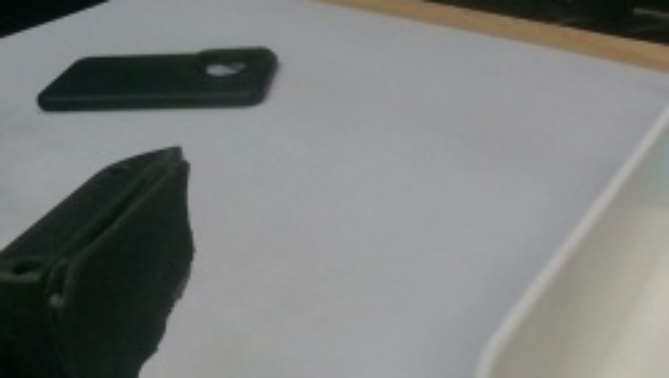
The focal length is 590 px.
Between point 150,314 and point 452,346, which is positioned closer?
point 150,314

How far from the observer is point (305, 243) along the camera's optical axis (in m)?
0.292

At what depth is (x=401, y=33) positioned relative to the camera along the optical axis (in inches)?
19.57

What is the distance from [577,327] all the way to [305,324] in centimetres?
12.0

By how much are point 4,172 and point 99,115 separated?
0.074 m

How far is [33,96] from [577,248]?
1.413 ft

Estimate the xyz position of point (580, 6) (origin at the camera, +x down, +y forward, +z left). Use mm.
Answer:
(-613, 1898, -830)

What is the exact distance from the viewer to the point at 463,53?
0.453 m

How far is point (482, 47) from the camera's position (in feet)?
1.507

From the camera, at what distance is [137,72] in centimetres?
45.1

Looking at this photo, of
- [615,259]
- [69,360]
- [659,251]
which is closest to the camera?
[69,360]

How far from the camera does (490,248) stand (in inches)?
10.88

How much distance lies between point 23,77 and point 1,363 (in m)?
0.482

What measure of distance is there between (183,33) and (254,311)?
0.351 metres

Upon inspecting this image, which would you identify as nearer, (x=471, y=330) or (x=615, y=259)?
(x=615, y=259)

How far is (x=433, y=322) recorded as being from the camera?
0.804 ft

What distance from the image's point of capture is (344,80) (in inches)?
17.01

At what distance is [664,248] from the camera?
25.7 centimetres

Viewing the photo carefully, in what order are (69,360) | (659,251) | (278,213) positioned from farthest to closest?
(278,213), (659,251), (69,360)

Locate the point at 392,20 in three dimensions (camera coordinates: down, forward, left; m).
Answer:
(-0.152, 0.521, -0.053)

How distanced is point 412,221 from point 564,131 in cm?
12.4

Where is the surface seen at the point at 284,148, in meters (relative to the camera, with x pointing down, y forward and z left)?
(-0.025, 0.364, 0.030)

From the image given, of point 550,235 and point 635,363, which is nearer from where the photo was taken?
point 635,363
